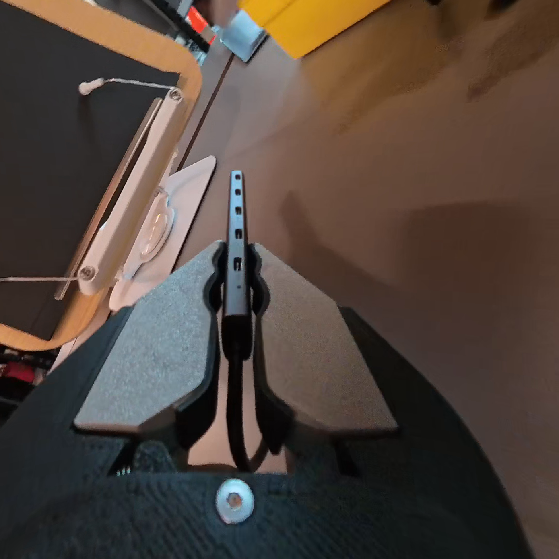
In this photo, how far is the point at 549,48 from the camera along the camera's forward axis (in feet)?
0.573

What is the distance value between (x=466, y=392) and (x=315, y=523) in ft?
0.362

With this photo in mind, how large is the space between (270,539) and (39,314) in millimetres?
285

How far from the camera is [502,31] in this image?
0.197m

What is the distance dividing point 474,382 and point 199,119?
53.2cm

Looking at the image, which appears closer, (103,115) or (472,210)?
(472,210)

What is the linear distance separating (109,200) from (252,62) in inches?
12.60

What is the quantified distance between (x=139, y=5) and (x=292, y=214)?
2.705 ft

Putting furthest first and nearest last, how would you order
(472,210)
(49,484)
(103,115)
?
(103,115), (472,210), (49,484)

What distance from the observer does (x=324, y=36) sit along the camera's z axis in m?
0.321

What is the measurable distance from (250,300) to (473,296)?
100mm

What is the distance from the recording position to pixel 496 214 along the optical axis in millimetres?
158

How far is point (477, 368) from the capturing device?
0.139 metres

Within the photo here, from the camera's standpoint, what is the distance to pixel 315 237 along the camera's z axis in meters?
0.228

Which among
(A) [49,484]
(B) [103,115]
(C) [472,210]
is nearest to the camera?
(A) [49,484]

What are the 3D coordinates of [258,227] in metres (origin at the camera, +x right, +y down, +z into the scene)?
(-0.021, -0.045, 0.277)

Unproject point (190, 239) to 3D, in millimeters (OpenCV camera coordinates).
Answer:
(-105, -46, 360)

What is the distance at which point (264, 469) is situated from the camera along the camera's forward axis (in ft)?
0.587

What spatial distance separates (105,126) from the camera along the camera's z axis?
290 mm

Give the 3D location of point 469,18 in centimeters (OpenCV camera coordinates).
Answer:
(11.5, -16.3, 21.7)

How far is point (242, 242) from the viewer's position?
12.8 centimetres

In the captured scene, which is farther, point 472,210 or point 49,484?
point 472,210

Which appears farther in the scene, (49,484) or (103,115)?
(103,115)
